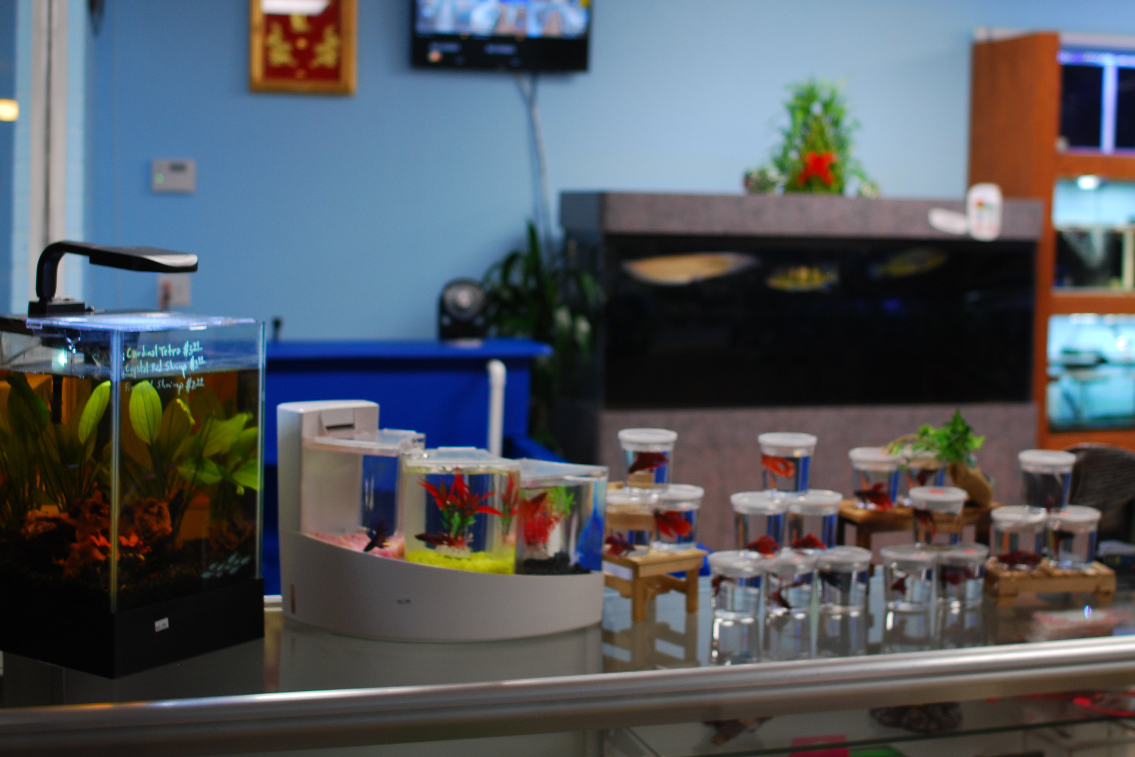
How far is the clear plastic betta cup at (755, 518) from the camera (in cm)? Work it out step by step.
Edge pixels: (763, 490), (763, 554)
True size ≈ 8.0 cm
Size in pixels = 554 - 490 = 64 px
Focal length ≈ 1220 px
Depth = focal length × true size / size in pixels = 1220 × 8.0 / 64 = 152.5 cm
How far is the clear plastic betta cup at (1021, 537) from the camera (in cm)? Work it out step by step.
Edge pixels: (1020, 505), (1020, 569)
True size ≈ 8.5 cm
Size in pixels = 569 - 505 = 64 px
Depth = focal length × true size / size in pixels = 1220 × 8.5 / 64 = 162.0 cm
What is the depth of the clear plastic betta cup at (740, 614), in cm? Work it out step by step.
Edge pixels: (735, 550), (738, 663)
True size ≈ 13.6 cm
Size in pixels = √((738 - 735)² + (663 - 550)²) = 113 px
Depth = focal length × true size / size in pixels = 1220 × 13.6 / 113 = 146.8 cm
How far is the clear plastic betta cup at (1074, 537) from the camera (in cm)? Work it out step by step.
Edge pixels: (1073, 505), (1073, 569)
True size ≈ 8.5 cm
Size in pixels = 569 - 505 = 64 px
Depth = focal length × true size / size in pixels = 1220 × 8.5 / 64 = 162.0 cm
